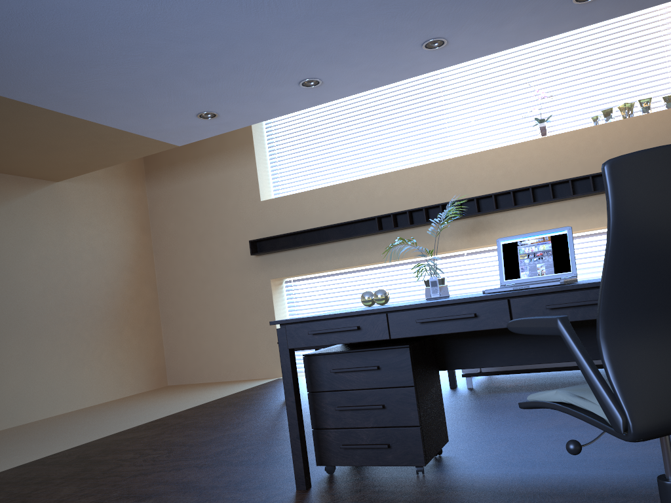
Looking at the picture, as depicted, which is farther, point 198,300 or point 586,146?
point 198,300

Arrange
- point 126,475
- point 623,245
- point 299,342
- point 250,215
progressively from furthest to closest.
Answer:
1. point 250,215
2. point 126,475
3. point 299,342
4. point 623,245

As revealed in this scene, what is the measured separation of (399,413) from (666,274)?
1846 mm

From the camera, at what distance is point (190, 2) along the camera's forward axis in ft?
12.5

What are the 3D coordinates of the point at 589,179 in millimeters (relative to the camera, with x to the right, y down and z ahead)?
(2839, -974, 6496)

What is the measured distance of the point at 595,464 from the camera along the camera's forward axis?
112 inches

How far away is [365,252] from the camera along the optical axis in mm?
7678

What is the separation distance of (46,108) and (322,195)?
3.66m

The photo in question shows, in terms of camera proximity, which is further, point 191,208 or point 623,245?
point 191,208

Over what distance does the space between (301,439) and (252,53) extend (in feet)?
10.3

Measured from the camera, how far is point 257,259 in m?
8.40

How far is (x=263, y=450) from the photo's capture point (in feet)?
13.2

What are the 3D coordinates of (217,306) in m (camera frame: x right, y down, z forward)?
(-1.77, 0.60, 8.71)

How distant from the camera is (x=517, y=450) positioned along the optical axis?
3237 millimetres

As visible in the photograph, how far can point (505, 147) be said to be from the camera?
692 centimetres

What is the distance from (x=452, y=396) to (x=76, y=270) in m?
5.41

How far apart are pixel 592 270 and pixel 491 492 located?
4.91 metres

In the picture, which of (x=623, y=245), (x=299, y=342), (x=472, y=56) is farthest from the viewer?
(x=472, y=56)

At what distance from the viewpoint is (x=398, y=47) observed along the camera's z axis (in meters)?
4.94

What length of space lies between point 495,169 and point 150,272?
17.8 feet

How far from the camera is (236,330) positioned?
8554 mm

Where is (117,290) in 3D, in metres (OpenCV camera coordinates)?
(-3.17, 0.34, 8.46)

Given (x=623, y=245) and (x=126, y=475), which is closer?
(x=623, y=245)
